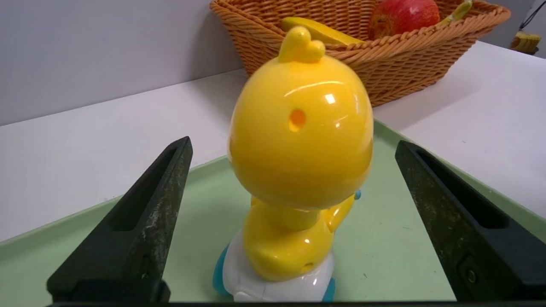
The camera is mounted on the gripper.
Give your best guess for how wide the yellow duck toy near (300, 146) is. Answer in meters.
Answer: Around 0.046 meters across.
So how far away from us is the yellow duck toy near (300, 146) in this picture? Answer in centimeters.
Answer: 7.7 centimeters or so.
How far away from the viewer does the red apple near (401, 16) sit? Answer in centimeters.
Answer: Approximately 31.7 centimeters.
